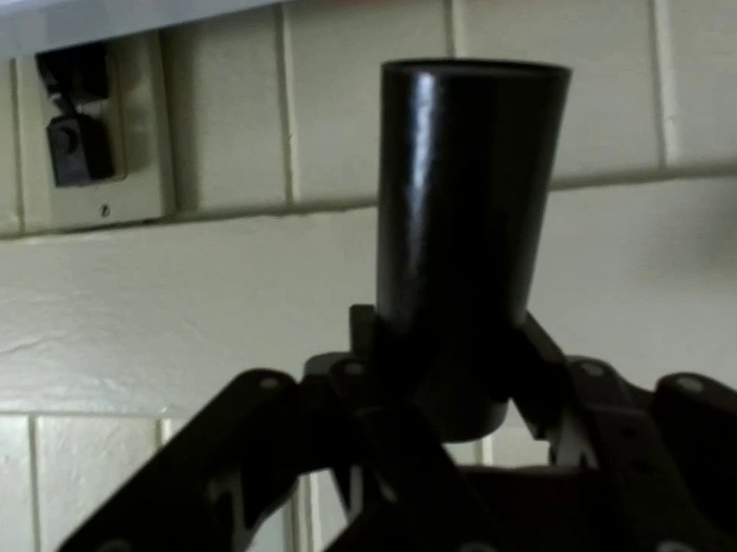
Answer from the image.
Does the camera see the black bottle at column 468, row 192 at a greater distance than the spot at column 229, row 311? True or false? False.
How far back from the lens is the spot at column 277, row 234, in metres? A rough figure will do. Approx. 0.27 metres.
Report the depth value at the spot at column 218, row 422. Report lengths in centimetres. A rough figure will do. Approx. 10 centimetres.
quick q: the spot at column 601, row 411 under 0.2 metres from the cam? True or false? True.
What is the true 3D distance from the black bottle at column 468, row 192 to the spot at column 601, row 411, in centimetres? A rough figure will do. Approx. 5 centimetres.
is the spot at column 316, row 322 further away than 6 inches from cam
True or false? True.
